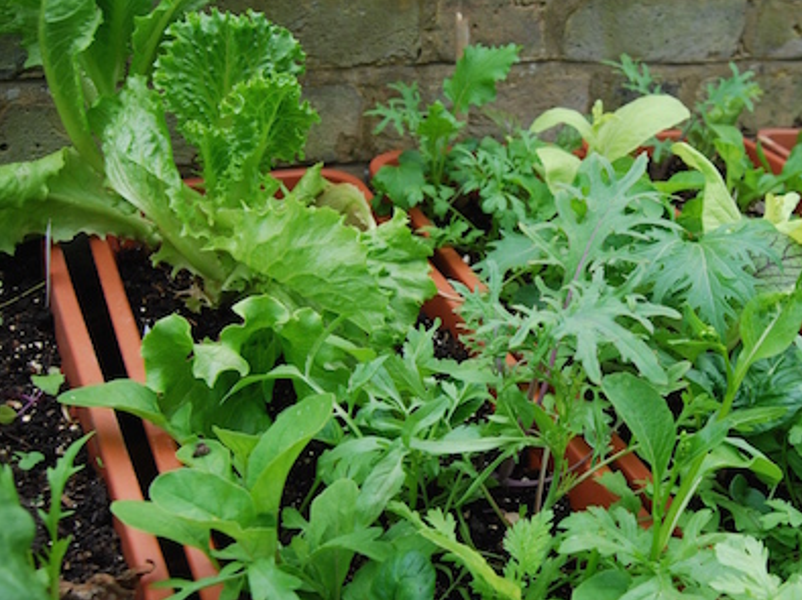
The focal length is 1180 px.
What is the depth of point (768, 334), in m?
0.755
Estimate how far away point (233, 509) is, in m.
0.657
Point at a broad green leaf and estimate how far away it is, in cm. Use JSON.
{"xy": [220, 60], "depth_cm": 85.3}
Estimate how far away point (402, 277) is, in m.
0.879
